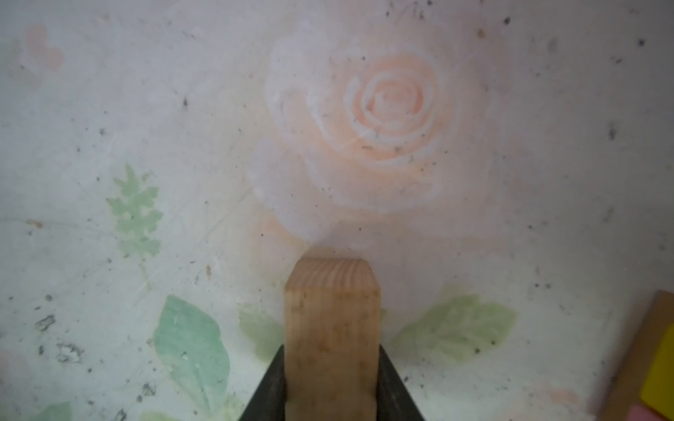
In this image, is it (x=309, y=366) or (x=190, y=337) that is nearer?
(x=309, y=366)

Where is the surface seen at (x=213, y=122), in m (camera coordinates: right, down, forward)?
(-0.046, -0.037, 0.092)

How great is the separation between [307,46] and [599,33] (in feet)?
0.35

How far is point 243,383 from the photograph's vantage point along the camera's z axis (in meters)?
0.11

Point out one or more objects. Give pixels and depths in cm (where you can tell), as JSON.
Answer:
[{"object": "tan block", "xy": [330, 313], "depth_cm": 7.3}, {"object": "tower", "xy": [645, 350]}]

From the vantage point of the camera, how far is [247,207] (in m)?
0.10

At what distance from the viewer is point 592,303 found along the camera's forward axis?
101 millimetres

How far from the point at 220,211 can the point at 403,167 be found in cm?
7.6

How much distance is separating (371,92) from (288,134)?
35mm

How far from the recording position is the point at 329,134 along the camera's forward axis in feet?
0.30

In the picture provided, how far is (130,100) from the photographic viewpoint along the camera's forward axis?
0.09 metres

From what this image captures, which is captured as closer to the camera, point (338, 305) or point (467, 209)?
point (338, 305)

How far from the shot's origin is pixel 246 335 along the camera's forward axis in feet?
0.34

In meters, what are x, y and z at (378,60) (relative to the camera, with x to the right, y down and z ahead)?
(0.018, -0.057, 0.089)

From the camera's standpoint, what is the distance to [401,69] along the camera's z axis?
0.09 m

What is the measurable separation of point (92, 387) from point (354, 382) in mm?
123

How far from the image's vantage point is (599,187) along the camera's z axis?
0.311 ft
